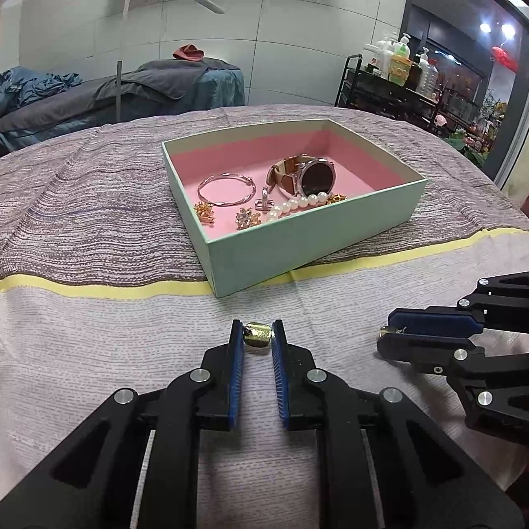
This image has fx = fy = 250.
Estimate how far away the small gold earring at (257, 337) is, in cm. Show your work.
Real size ~ 1.4 cm
Endpoints: (257, 322), (257, 348)
Apparent size = 348 - 322 = 26 px
Distance = focal length * real size / apparent size = 250 * 1.4 / 26 = 13.5 cm
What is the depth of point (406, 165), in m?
0.190
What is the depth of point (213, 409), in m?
0.067
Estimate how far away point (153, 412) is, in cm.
6.6
